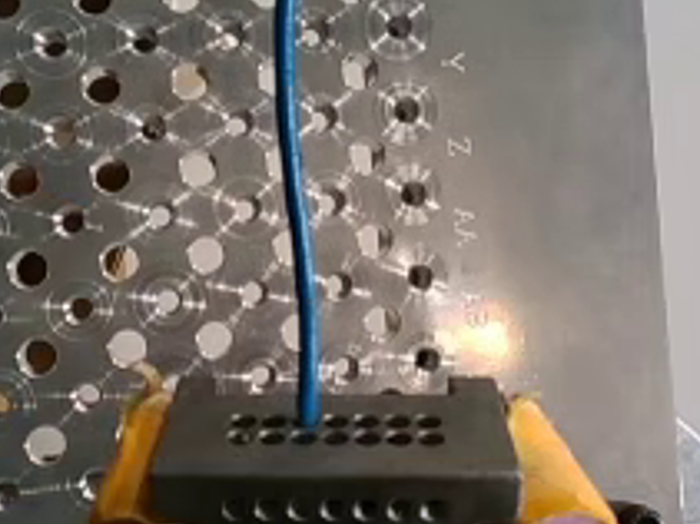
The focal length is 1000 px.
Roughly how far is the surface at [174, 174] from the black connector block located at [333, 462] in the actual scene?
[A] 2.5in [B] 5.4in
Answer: B
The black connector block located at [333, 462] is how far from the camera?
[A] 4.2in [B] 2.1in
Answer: A
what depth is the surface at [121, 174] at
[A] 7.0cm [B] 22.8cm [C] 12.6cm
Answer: B
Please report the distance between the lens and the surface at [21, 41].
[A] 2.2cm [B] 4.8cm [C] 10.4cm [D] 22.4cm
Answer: D
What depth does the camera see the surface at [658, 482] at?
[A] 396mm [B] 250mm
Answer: B
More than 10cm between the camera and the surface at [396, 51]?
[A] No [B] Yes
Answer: B
